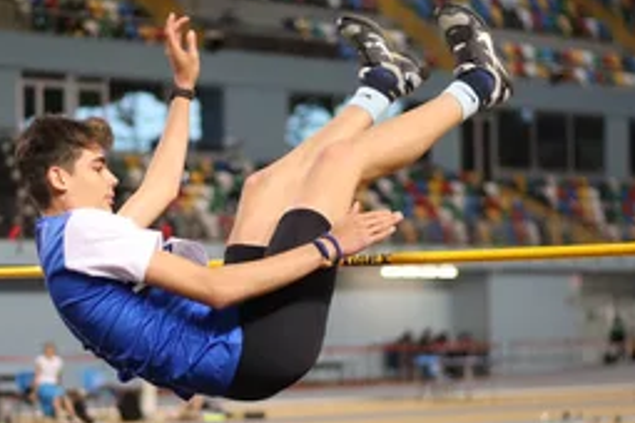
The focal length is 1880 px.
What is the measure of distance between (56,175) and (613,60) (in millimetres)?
33957

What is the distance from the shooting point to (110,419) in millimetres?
22910

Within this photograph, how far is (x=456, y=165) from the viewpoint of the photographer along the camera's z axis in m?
35.2

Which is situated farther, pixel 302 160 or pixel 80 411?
pixel 80 411

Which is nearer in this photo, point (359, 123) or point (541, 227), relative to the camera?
point (359, 123)

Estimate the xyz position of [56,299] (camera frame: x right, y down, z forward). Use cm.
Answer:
(-76, 26, 547)

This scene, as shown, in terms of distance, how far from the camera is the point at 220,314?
211 inches

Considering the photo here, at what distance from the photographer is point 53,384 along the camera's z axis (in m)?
21.8

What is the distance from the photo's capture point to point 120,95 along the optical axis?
30.2 meters

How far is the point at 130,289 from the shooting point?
5415 mm

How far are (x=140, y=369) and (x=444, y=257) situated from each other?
1.34m

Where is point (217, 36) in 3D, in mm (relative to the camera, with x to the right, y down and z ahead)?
(-1616, -2841, 30625)

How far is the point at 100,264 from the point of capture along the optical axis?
527cm

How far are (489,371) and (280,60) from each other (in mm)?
6345

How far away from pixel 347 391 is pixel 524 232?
568cm

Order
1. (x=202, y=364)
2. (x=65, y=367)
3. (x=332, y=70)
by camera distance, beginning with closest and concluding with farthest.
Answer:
(x=202, y=364) < (x=65, y=367) < (x=332, y=70)

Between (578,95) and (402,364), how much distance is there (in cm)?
810

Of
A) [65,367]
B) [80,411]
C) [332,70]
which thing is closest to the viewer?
[80,411]

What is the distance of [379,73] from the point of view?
225 inches

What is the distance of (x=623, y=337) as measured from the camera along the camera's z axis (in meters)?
36.6

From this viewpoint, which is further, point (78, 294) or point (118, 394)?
point (118, 394)

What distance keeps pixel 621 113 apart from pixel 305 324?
32999mm

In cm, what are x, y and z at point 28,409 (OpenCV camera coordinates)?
(-387, 265, 2508)
